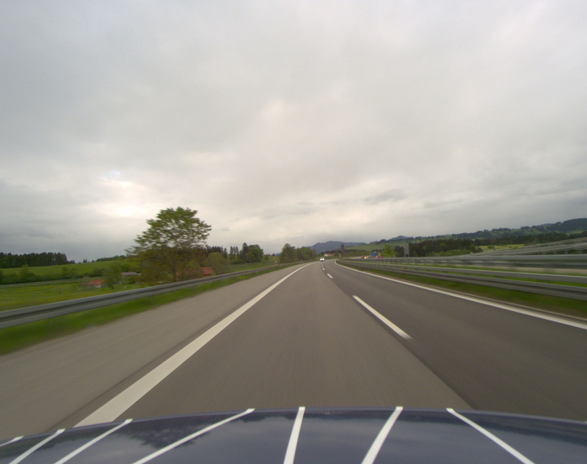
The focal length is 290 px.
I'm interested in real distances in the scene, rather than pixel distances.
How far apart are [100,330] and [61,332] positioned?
2.64 feet

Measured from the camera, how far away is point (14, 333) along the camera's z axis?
17.8ft

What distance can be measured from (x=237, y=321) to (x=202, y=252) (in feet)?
76.5

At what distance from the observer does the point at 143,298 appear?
9708mm

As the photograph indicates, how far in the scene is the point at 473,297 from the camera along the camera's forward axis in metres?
10.4

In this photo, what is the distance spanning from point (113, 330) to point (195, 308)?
3.23 m

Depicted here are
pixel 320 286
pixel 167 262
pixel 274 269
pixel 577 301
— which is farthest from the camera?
pixel 274 269

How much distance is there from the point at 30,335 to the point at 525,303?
12.4m

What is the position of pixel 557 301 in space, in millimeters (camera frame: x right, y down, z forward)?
(6803, 1782, 7072)

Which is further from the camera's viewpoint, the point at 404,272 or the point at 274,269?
the point at 274,269

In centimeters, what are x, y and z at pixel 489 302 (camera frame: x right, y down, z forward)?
(657, 237, 928)

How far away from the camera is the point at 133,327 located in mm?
7522

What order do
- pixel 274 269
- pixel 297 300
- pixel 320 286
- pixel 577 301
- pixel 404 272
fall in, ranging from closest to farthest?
pixel 577 301, pixel 297 300, pixel 320 286, pixel 404 272, pixel 274 269

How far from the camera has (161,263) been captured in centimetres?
2985

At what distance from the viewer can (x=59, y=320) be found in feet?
21.1

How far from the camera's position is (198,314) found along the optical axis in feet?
30.0

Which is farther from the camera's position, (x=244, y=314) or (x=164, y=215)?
(x=164, y=215)

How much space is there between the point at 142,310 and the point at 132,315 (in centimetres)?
73

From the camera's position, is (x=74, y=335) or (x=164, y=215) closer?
(x=74, y=335)

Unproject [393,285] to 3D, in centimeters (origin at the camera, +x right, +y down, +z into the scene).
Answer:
(572, 306, 1609)

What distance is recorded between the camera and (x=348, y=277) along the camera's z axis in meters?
23.6

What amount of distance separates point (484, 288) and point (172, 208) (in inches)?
1017

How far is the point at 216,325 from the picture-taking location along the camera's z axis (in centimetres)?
740
